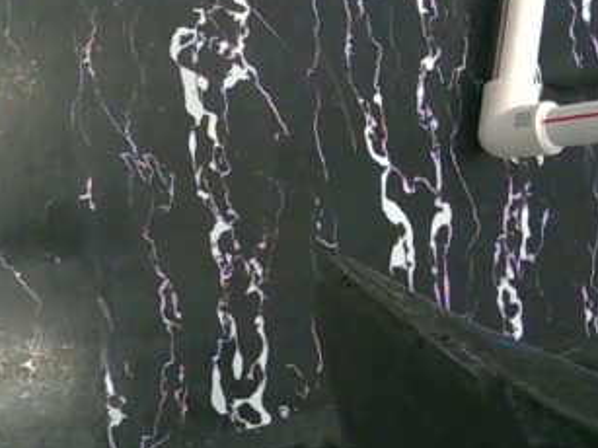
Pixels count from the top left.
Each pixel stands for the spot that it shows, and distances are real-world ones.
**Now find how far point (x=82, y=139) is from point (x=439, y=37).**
0.28 metres

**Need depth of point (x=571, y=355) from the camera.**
0.68 metres

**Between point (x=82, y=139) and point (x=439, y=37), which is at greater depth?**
Point (x=439, y=37)

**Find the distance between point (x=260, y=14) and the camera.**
0.48 metres

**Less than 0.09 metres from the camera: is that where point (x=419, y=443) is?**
No

